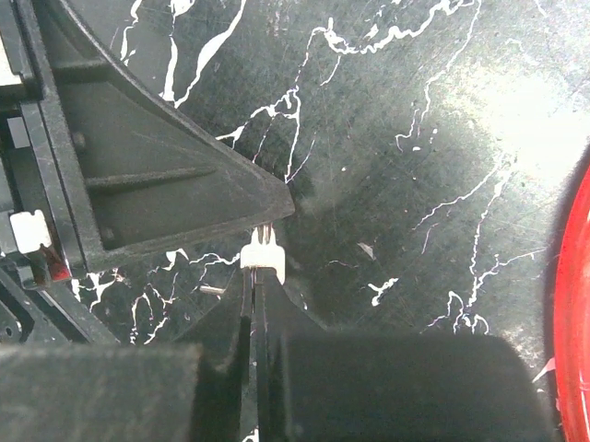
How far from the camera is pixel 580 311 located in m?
0.141

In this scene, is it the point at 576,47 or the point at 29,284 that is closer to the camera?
the point at 29,284

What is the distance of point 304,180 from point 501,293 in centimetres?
9.0

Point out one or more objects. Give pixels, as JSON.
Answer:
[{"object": "red cable", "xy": [580, 305]}]

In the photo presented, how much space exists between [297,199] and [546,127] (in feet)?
0.314

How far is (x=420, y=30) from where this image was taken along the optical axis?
0.153m

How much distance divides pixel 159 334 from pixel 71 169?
14.3 centimetres

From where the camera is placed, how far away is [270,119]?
0.583 ft

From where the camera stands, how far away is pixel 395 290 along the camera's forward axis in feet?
0.568

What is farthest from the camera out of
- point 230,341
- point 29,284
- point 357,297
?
point 357,297

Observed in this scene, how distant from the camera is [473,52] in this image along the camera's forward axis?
0.149 meters

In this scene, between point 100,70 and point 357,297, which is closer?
point 100,70

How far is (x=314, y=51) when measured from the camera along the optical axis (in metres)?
0.167

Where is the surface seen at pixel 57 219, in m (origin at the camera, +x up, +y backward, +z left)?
(0.000, -0.097, 0.061)

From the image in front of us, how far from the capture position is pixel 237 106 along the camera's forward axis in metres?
0.182

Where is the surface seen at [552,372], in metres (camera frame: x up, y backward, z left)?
(-0.058, -0.159, -0.098)

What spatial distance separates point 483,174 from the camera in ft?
0.508
